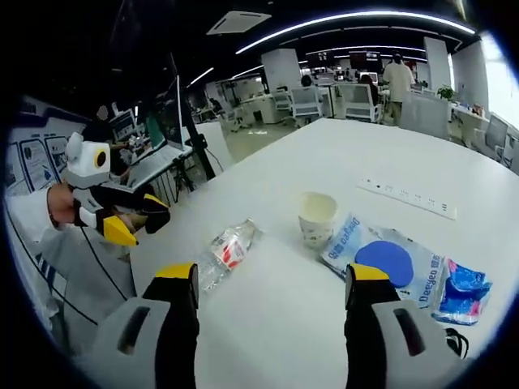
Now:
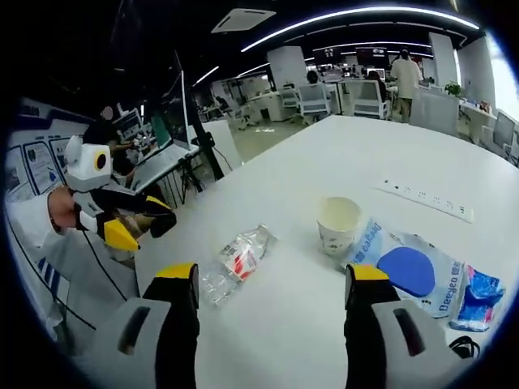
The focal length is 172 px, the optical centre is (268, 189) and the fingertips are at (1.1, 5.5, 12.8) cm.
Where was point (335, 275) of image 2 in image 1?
[316, 266]
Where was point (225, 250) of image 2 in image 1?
[214, 241]
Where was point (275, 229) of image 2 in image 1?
[261, 224]
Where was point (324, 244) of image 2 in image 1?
[305, 236]
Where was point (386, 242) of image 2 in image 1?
[364, 236]
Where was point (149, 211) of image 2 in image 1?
[146, 209]
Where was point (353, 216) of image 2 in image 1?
[330, 210]
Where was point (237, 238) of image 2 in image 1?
[225, 230]
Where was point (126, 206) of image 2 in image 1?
[124, 203]
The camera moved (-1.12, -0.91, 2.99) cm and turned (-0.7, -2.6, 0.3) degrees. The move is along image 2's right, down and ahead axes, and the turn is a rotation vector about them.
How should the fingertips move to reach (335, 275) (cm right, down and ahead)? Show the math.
Same point in image 1: (316, 266)
Lens distortion: too large to triangulate
Depth by eye ≈ 22.6 cm
Right of the camera ≈ 10.3 cm
Down from the camera ≈ 13.3 cm
Offset = (right, down, depth) - fingertips = (10.3, 13.3, 22.6) - (1.1, 5.5, 12.8) = (9.2, 7.8, 9.8) cm
Between the fingers? no
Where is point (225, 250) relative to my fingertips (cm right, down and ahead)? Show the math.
Same point in image 1: (214, 241)
Lens distortion: too large to triangulate
Depth by eye ≈ 25.7 cm
Right of the camera ≈ -7.0 cm
Down from the camera ≈ 9.9 cm
Offset = (right, down, depth) - fingertips = (-7.0, 9.9, 25.7) - (1.1, 5.5, 12.8) = (-8.1, 4.4, 12.9) cm
Between the fingers? no
